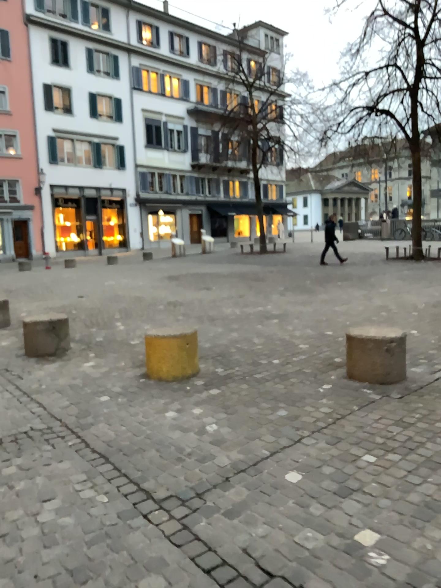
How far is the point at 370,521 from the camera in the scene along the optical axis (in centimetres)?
223

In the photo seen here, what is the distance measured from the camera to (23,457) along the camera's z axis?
3045 millimetres

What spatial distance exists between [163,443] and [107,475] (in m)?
0.47

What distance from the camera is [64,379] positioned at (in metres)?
4.67

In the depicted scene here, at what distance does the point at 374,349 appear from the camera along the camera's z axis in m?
4.03

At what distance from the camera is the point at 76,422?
359 cm

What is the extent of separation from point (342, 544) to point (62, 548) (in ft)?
3.95

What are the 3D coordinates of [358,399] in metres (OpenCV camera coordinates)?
(1.06, 0.85, 3.74)

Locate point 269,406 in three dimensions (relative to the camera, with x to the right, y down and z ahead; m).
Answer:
(0.37, 0.89, 3.68)

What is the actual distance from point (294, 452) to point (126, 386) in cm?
188

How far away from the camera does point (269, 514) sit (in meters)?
2.33

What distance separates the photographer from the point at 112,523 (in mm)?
2311

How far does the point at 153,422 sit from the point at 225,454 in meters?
0.74

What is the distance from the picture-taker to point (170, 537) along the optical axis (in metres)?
2.20

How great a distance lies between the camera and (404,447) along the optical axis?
291 centimetres

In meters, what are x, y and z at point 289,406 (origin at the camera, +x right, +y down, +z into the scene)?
(0.52, 0.89, 3.66)
